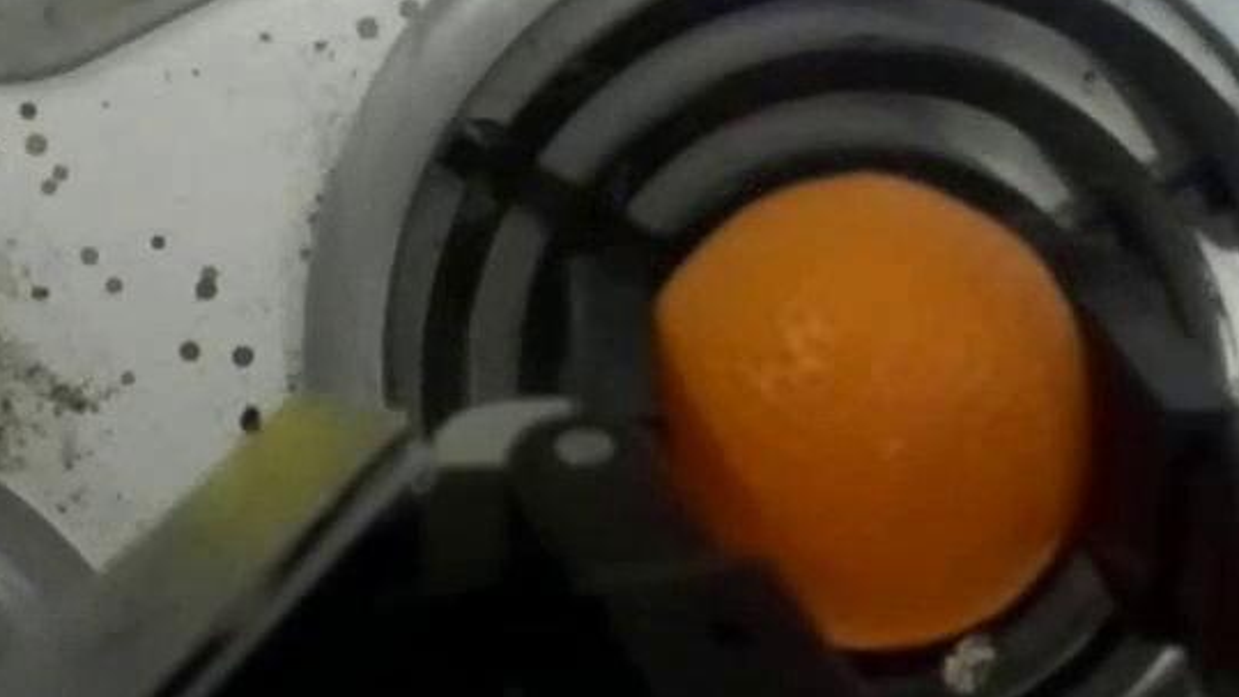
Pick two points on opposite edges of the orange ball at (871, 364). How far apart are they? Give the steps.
Real size ≈ 4.4 cm
Edge pixels: (855, 175), (896, 647)
Size in pixels = √((896 − 855)² + (647 − 175)²) = 474 px
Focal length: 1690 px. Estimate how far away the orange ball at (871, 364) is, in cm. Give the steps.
Distance from the camera = focal length × real size ÷ size in pixels = 1690 × 4.4 ÷ 474 = 15.7 cm
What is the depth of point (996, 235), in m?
0.162
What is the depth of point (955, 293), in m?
0.153
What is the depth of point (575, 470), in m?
0.123
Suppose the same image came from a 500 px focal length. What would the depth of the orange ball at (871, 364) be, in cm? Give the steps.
Distance from the camera = focal length × real size ÷ size in pixels = 500 × 4.4 ÷ 474 = 4.6 cm
